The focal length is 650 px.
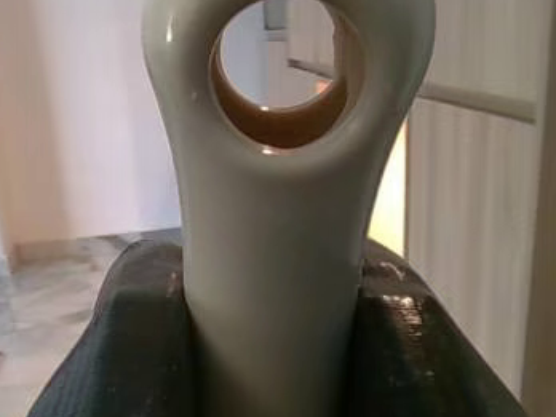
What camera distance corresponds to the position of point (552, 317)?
0.78m

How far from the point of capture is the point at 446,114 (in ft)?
3.06

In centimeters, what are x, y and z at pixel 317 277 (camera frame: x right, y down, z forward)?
(0.4, 0.7, 6.8)

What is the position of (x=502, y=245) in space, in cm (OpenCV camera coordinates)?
(27.1, 4.6, 81.6)

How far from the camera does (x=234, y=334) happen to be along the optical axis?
7.0cm

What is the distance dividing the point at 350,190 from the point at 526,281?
76.8 centimetres

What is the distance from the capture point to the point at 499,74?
31.24 inches

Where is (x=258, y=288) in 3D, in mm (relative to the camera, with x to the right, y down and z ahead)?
(-2, 8, 68)

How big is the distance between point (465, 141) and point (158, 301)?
0.85 metres

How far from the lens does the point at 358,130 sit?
6.4 centimetres

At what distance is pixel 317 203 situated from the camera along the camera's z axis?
2.55 inches

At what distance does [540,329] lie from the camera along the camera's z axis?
785 mm

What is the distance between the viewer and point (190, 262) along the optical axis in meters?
0.07

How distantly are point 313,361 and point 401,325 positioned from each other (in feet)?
0.04

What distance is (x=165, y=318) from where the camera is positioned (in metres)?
0.07
